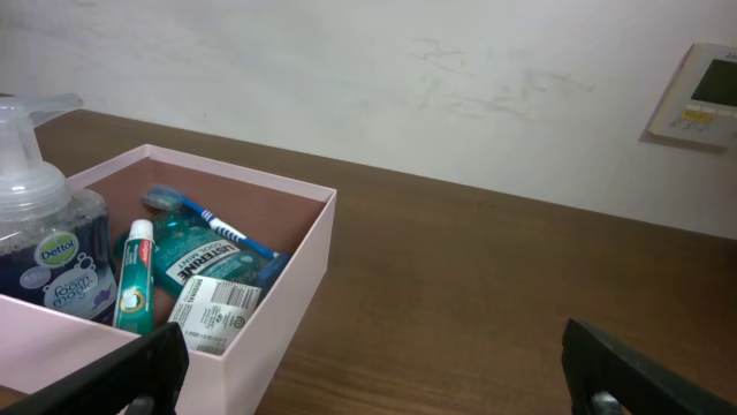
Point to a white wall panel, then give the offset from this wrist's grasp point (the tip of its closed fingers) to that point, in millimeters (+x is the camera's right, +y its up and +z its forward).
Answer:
[699, 93], offset (456, 188, 410)

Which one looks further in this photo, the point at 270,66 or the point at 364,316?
the point at 270,66

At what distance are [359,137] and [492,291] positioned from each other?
33.0 cm

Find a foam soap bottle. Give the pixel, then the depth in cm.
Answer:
(46, 256), 22.5 cm

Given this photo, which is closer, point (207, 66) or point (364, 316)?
point (364, 316)

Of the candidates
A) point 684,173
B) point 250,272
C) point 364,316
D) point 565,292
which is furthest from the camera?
point 684,173

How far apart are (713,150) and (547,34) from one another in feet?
1.011

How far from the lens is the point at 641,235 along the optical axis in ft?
1.866

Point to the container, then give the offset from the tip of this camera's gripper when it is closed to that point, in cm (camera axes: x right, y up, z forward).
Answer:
[288,310], offset (-5.5, -4.1, 17.5)

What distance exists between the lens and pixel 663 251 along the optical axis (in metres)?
0.534

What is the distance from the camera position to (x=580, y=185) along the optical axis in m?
0.600

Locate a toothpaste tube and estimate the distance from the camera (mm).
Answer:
(134,278), 281 mm

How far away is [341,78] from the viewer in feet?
1.883

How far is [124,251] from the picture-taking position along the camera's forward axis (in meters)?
0.296

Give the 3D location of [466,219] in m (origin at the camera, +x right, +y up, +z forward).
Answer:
(0.143, -0.019, 0.524)

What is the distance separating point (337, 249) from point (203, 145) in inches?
13.04

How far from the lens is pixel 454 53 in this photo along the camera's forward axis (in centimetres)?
53.6

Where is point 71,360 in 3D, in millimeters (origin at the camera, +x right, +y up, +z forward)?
(-158, -83, 199)

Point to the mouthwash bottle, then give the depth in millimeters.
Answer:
[203, 259], 312 millimeters

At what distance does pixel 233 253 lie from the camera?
0.325 m

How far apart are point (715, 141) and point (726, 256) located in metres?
0.175

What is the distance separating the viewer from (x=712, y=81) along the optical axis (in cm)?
49.5
